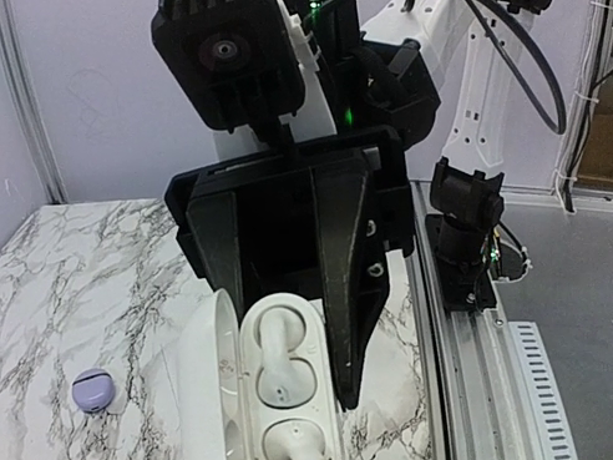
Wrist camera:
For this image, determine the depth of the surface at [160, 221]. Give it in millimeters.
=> approx. 667 mm
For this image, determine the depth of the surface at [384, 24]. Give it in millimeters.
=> approx. 281 mm
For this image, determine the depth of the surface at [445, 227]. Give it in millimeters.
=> approx. 514 mm
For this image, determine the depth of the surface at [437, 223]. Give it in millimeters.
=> approx. 611 mm
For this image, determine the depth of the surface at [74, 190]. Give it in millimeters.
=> approx. 815 mm
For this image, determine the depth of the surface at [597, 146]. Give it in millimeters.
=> approx. 2215 mm
